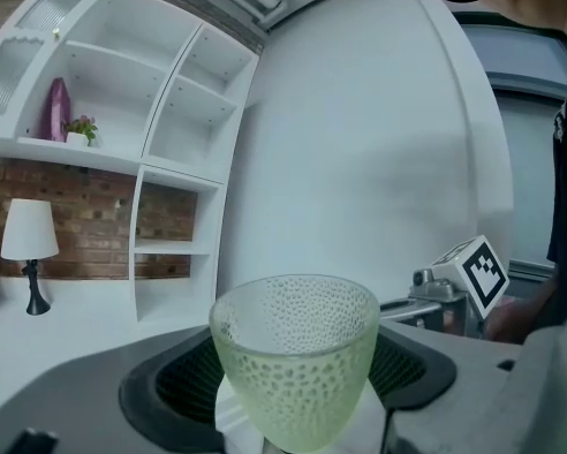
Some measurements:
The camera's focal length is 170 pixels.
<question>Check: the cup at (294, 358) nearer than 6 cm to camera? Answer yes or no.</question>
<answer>Yes</answer>
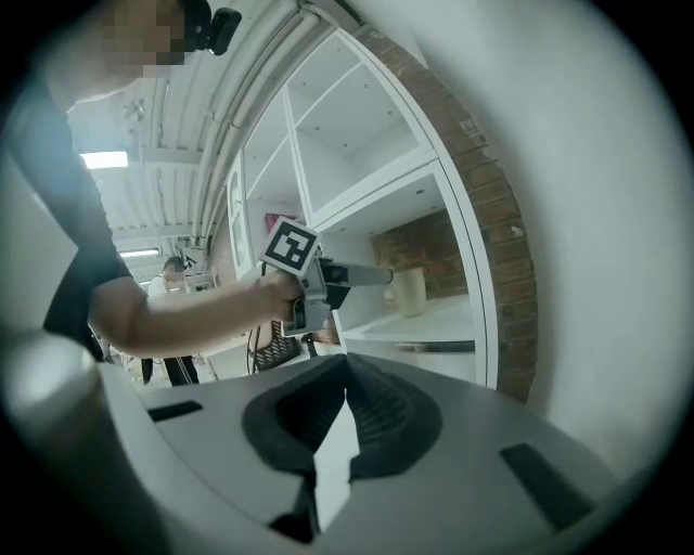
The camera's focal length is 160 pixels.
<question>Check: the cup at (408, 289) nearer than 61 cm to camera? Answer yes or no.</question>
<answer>Yes</answer>
